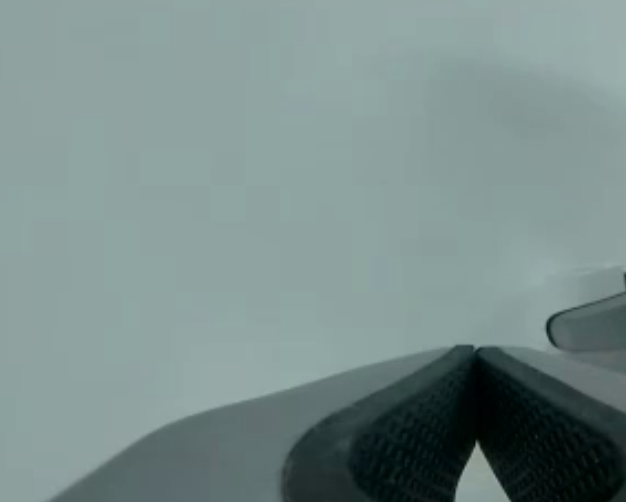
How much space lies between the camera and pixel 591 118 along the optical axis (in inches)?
10.10

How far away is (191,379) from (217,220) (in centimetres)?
10.5

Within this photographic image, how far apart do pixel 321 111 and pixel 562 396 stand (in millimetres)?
239

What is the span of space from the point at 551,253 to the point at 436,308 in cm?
12.3

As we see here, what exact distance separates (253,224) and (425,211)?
12.5cm

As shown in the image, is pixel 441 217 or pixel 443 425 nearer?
pixel 443 425

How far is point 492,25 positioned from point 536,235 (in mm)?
228

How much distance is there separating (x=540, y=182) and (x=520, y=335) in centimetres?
14.2

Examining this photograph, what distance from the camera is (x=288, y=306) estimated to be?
240 millimetres

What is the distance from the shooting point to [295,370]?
237mm

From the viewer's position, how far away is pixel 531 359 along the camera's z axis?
8.5 centimetres

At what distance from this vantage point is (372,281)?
0.242m

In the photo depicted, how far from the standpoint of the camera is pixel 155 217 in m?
0.241

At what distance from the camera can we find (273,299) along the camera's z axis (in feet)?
0.787

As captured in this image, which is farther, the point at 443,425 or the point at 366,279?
the point at 366,279

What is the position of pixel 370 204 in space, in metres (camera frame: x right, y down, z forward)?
(0.041, -0.034, 0.245)

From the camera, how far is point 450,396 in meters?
0.091

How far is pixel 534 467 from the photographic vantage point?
0.071 metres

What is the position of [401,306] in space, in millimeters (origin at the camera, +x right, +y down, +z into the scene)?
(61, 41, 241)

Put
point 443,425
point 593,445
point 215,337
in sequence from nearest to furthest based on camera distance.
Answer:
point 593,445 → point 443,425 → point 215,337

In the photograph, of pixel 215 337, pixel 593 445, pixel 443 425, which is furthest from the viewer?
pixel 215 337

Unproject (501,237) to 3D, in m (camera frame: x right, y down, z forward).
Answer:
(0.151, -0.007, 0.246)
